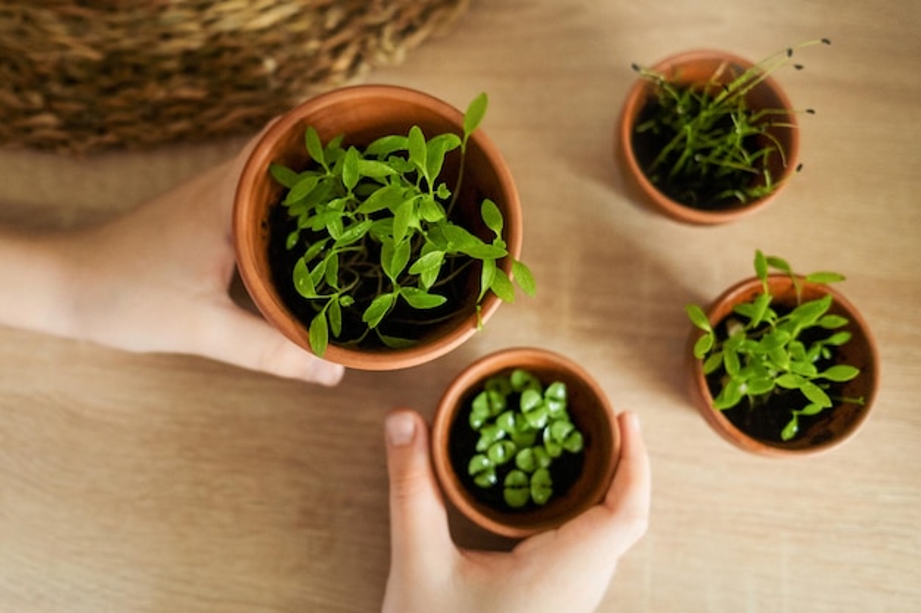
What's the overall length of the green leaf @ column 470, row 243? [centimeters]
Answer:
~2.0cm.
Please work out how wide the clay pot rim @ column 265, row 287 is. [centimeters]
Answer:
~9.0cm.
Please report the distance between the lens and the green leaf @ column 470, row 243. [centimeters]
Answer:
~33.6cm.
Estimate the small terracotta pot @ column 361, row 130's real width, not how big it looks in the image. [centimeters]
Answer:
~9.1cm.
